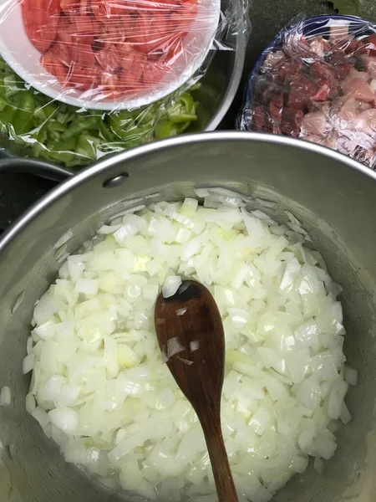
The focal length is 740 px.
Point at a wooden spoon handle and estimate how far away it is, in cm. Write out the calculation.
Location: (221, 467)
Edges: (211, 431), (229, 501)
Apparent span = sqrt((229 - 211)^2 + (501 - 431)^2) = 72 px
Physical span ≈ 5.6 cm
Depth = focal length * physical span / apparent span = 740 * 5.6 / 72 = 57.6 cm
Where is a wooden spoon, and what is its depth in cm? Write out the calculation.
Location: (198, 366)
Edges: (181, 284), (228, 501)
Apparent span = sqrt((228 - 181)^2 + (501 - 284)^2) = 222 px
Physical span ≈ 18.3 cm
Depth = focal length * physical span / apparent span = 740 * 18.3 / 222 = 61.0 cm
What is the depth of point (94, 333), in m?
0.618
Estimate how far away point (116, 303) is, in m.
0.630
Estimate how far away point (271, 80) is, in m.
0.683
